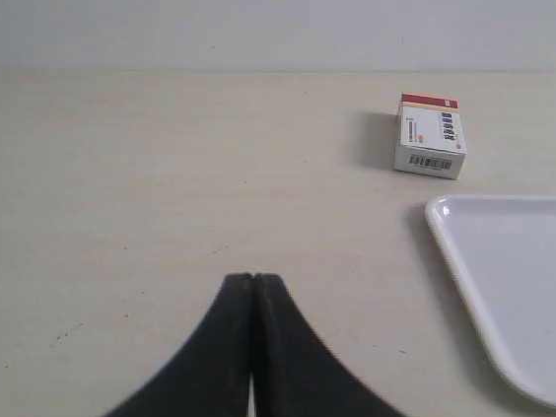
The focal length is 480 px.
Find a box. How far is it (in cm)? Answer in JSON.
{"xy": [429, 135], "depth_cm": 47.0}
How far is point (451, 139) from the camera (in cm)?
46.6
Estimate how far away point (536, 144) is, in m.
0.52
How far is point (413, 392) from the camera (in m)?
0.29
